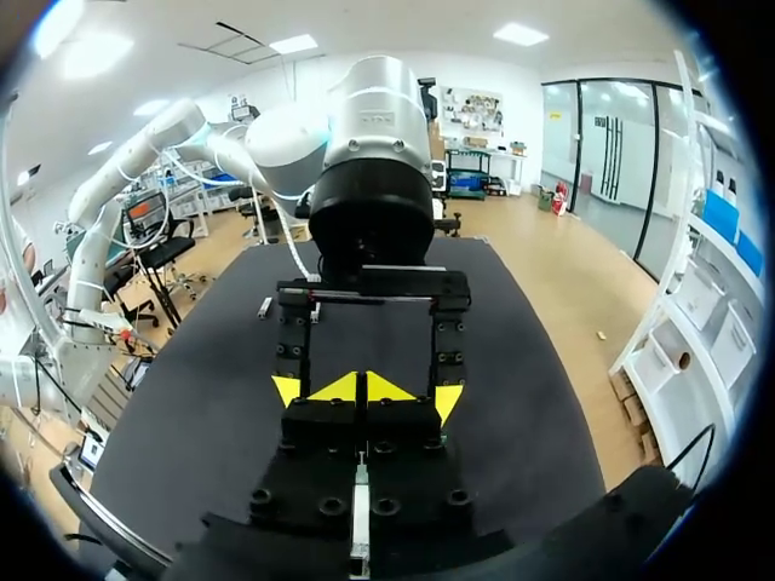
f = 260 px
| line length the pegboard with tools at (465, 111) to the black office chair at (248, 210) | 3329 millimetres |
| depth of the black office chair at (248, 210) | 2070 millimetres |
